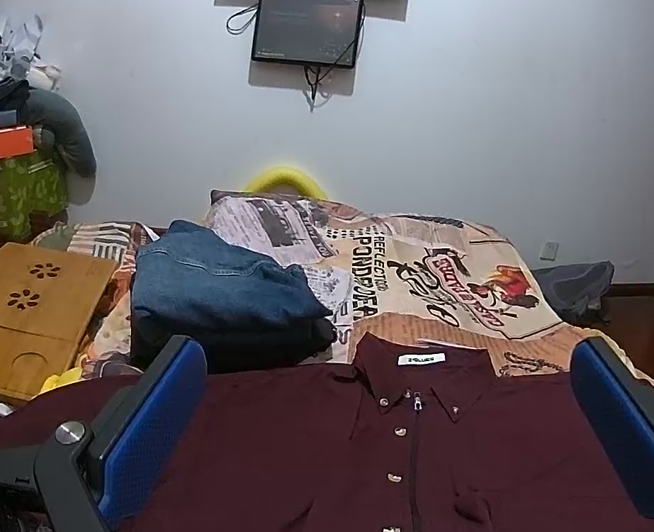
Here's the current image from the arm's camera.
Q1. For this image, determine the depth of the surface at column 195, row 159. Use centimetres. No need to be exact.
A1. 171 centimetres.

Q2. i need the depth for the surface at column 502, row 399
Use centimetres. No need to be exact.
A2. 50 centimetres.

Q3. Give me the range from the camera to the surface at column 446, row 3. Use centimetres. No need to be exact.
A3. 145 centimetres.

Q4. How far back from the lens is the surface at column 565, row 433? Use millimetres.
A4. 406 millimetres.

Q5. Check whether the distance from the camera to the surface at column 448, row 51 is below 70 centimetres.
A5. No.

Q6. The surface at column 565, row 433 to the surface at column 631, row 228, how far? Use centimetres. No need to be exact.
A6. 202 centimetres.

